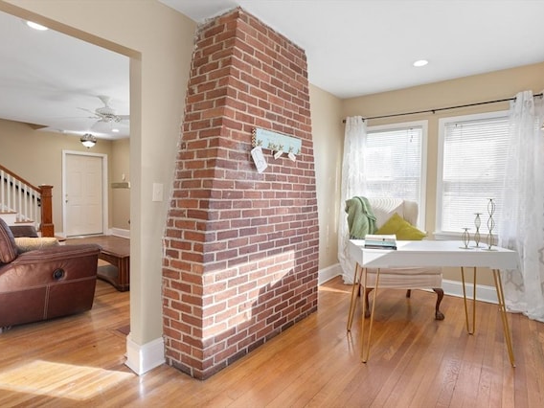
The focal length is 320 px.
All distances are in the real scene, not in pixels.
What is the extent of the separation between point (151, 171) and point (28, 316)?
5.79 feet

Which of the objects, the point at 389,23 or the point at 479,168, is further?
the point at 479,168

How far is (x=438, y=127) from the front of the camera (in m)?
3.64

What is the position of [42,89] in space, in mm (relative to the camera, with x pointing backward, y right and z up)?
(-3890, -2852, 1423)

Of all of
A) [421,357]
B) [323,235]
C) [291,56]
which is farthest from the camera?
[323,235]

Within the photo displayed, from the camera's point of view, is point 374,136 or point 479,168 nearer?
point 479,168

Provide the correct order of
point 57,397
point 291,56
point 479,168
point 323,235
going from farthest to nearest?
point 323,235 → point 479,168 → point 291,56 → point 57,397

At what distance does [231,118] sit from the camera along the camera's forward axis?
6.82 feet

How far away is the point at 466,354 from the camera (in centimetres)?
229

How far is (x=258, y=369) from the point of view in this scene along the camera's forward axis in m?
2.09

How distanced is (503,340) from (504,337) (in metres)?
0.07

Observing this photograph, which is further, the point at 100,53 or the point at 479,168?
the point at 479,168

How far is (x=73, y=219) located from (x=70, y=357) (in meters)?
5.73

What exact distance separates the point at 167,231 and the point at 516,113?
3412 mm

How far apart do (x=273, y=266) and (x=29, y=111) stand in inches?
195

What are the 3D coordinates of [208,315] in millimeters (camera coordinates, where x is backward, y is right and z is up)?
(-1983, -401, -701)

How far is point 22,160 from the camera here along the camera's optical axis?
237 inches

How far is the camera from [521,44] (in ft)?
8.94

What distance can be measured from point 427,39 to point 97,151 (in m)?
7.14

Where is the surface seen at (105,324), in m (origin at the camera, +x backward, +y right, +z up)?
(-2.75, -1.45, -1.05)

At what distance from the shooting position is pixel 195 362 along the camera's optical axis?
199 cm

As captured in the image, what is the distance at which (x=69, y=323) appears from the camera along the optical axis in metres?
2.75

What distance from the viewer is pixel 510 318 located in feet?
9.80
